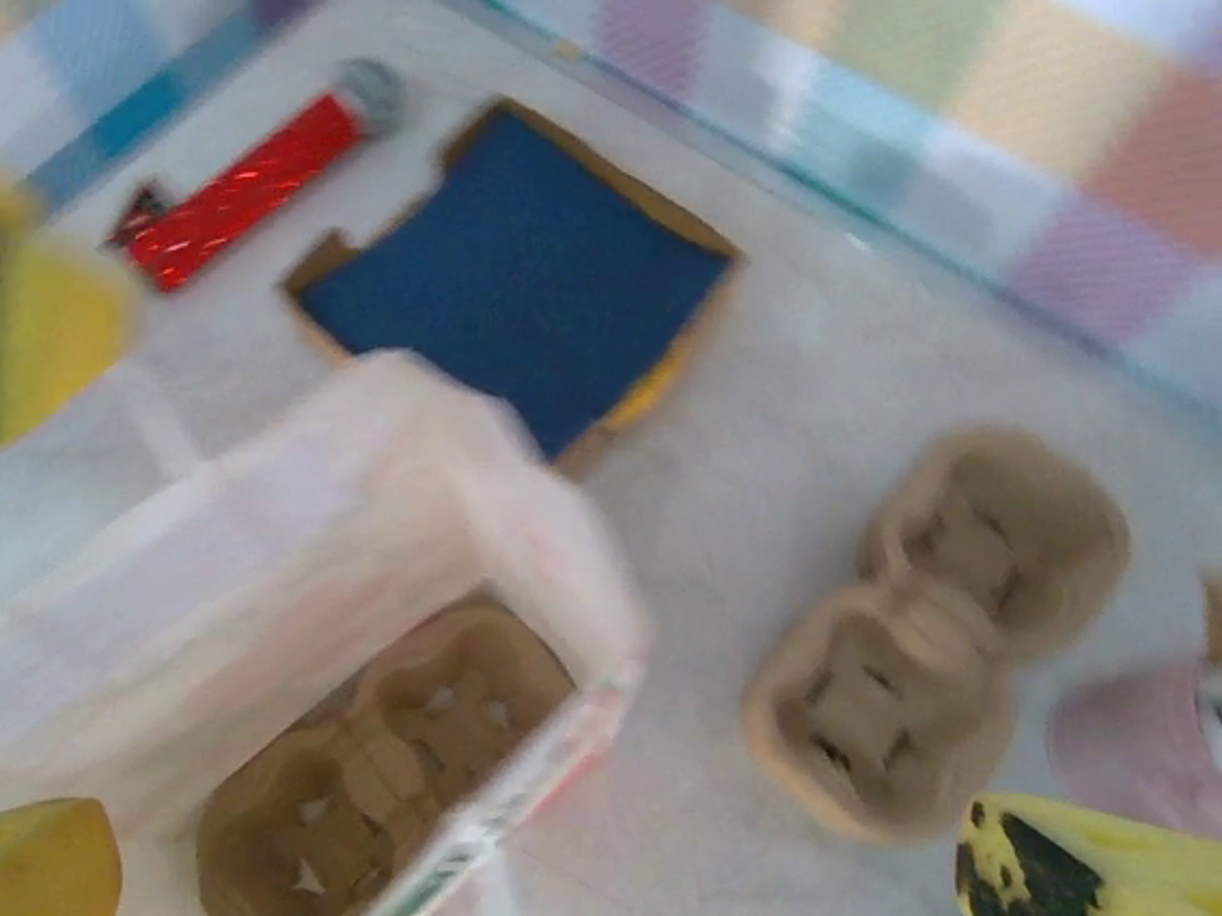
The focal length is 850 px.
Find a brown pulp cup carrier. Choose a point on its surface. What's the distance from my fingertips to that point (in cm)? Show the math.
Where the fingertips would meet: pixel (536, 839), depth ≈ 9.3 cm
Brown pulp cup carrier: pixel (880, 712), depth ≈ 42.6 cm
Forward = object depth - fingertip depth = 42.6 - 9.3 = 33.3 cm
Right of the fingertips ≈ 18.0 cm
Down from the fingertips ≈ 6.2 cm
Total distance = √(forward² + right² + down²) = √(33.3² + 18.0² + 6.2²) = 38.4 cm
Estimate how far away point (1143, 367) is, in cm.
55.3
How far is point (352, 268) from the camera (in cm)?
54.4
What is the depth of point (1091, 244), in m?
0.52
